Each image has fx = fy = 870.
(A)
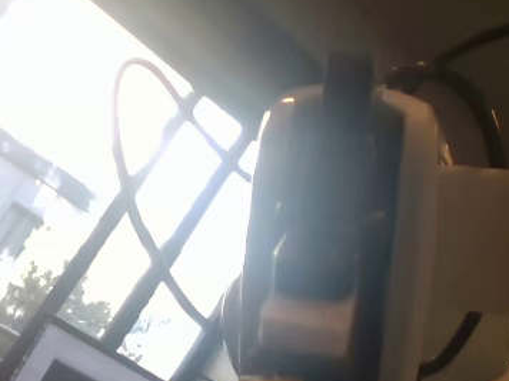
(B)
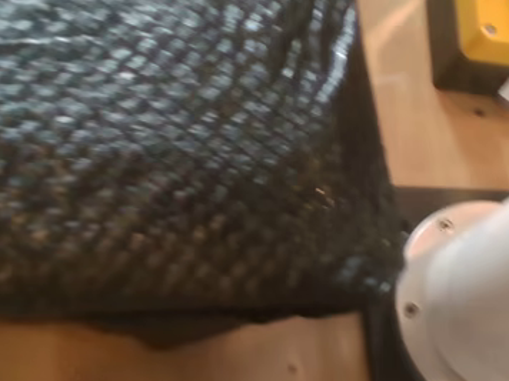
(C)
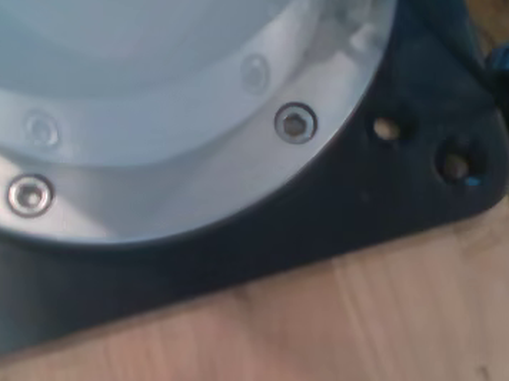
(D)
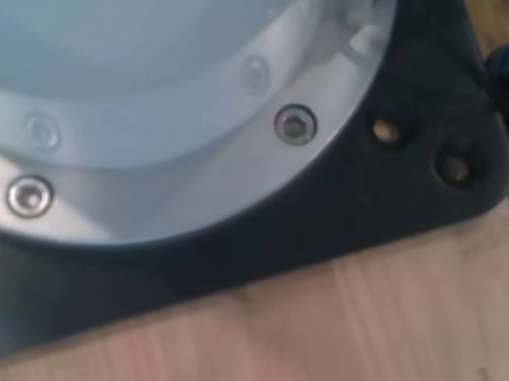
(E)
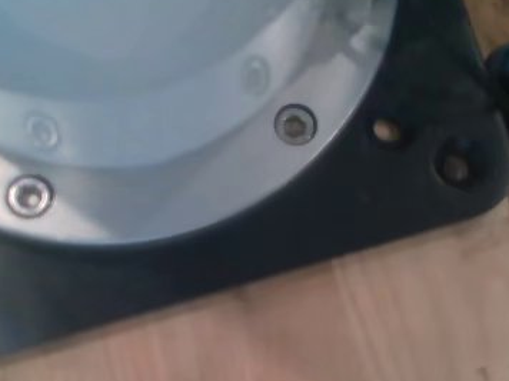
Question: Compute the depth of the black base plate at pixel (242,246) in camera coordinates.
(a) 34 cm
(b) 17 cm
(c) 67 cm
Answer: (b) 17 cm

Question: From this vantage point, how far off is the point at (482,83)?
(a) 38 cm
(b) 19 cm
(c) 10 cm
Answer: (b) 19 cm

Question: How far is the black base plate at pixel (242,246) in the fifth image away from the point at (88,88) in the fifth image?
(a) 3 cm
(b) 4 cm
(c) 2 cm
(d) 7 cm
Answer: (d) 7 cm

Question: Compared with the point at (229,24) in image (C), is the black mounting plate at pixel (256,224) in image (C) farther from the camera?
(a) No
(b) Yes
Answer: (b) Yes

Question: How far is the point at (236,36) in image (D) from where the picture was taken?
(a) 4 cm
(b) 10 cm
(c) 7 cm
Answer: (b) 10 cm

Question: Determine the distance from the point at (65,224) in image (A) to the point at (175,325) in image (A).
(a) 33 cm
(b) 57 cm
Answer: (b) 57 cm

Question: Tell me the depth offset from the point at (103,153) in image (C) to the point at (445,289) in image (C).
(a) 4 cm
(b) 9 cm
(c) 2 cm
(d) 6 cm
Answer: (d) 6 cm

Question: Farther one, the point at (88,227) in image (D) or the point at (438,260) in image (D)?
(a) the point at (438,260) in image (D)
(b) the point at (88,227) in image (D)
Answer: (a) the point at (438,260) in image (D)

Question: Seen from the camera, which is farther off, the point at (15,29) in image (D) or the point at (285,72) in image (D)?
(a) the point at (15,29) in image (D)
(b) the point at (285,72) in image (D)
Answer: (b) the point at (285,72) in image (D)

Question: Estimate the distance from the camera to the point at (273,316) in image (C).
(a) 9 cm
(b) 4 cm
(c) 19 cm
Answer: (c) 19 cm

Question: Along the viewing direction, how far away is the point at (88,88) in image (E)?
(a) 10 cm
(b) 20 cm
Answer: (a) 10 cm

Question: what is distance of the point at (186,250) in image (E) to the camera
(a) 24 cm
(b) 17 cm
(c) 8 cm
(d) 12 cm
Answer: (b) 17 cm

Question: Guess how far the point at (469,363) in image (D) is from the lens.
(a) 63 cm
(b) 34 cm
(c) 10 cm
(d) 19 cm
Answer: (d) 19 cm

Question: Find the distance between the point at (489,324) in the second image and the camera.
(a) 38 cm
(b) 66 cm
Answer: (a) 38 cm

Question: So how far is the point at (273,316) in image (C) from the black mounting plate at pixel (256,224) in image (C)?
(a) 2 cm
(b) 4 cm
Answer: (a) 2 cm

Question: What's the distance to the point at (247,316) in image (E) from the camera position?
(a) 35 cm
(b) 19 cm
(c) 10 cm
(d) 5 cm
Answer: (b) 19 cm

